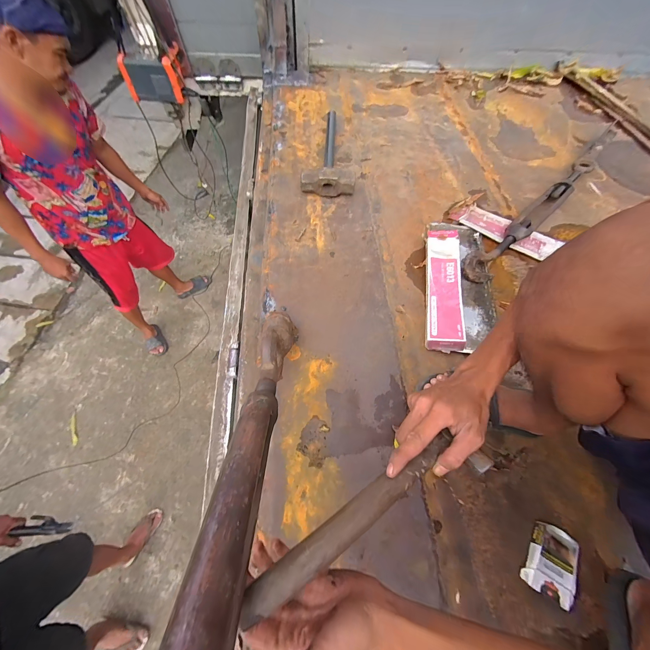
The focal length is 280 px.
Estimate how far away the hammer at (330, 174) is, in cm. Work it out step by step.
Edges: (334, 111), (319, 196)
Physical span across the line of sight ≈ 27.9 cm
Apparent span = √((334 − 319)² + (196 − 111)²) = 86 px
Distance from the camera = focal length × physical span ÷ apparent span = 280 × 27.9 ÷ 86 = 90.8 cm
